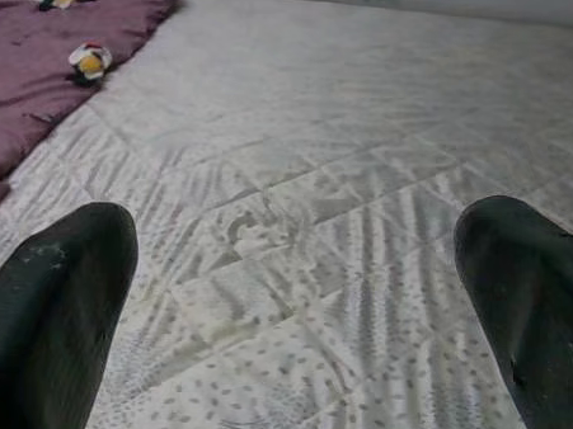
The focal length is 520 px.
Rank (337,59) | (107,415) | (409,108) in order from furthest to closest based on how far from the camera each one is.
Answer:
(337,59), (409,108), (107,415)

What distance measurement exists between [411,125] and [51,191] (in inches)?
21.87

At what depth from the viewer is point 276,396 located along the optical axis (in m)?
0.465

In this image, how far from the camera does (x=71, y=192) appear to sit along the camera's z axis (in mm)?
665

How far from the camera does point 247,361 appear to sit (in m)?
0.490

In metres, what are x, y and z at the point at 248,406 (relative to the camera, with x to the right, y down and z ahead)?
(-0.034, 0.169, 0.456)

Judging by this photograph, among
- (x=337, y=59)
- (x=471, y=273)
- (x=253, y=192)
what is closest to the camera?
(x=471, y=273)

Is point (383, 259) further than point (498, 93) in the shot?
No

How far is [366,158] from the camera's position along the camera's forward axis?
0.762m

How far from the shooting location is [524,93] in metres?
0.959

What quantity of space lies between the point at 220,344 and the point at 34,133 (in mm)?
458

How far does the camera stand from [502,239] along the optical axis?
88mm

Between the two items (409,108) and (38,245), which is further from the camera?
(409,108)

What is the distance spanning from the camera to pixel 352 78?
0.959 m

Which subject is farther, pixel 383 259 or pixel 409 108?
pixel 409 108

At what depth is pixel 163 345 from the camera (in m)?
0.497

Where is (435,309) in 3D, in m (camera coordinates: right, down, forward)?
(0.157, 0.100, 0.554)

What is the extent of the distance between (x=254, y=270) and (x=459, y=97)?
0.564 meters

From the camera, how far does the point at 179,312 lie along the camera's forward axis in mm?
528

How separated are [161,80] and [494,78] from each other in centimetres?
63.2

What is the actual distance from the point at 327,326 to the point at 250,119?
1.347 ft

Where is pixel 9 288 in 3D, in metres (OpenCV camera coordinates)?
(-0.036, 0.010, 0.066)

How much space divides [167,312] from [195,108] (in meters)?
0.421
